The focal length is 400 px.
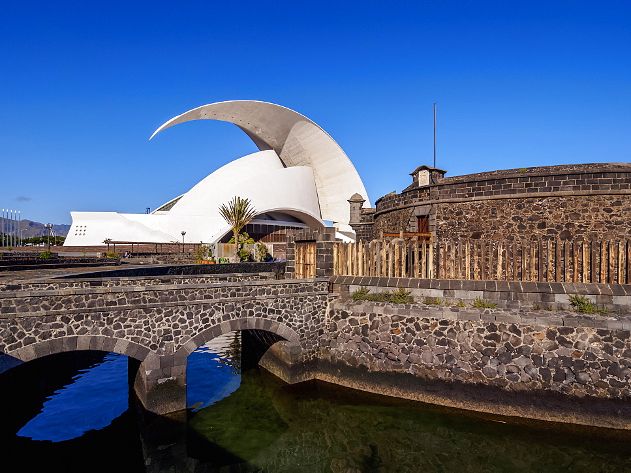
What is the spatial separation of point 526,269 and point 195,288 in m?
7.73

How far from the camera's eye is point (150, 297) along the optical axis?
28.0 ft

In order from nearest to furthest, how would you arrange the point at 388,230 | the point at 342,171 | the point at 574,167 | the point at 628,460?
the point at 628,460 → the point at 574,167 → the point at 388,230 → the point at 342,171

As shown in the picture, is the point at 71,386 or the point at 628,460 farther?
the point at 71,386

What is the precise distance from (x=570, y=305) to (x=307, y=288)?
19.6ft

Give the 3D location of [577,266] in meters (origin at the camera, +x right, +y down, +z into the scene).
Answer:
(5.81, 0.67, 8.99)

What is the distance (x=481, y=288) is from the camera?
30.8 ft

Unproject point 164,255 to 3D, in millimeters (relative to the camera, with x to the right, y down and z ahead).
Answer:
(-10302, 1285, 27395)

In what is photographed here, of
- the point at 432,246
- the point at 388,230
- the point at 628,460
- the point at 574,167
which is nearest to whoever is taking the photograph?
the point at 628,460

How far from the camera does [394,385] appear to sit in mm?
9746

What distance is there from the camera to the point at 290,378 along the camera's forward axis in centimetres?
1043

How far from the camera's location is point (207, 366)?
12.9 metres

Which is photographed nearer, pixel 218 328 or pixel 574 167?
pixel 218 328

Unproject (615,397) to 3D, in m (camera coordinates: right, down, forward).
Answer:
(5.87, 3.15, 7.92)

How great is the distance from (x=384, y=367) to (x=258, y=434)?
3.33 metres

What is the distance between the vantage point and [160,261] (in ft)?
76.2

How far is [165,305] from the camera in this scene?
28.5ft

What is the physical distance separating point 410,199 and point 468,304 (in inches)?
275

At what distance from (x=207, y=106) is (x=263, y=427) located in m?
40.4

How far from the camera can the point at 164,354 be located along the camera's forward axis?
8622mm

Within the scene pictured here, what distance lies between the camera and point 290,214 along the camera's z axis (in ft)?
159

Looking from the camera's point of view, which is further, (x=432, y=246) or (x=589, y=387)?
(x=432, y=246)

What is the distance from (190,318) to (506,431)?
278 inches
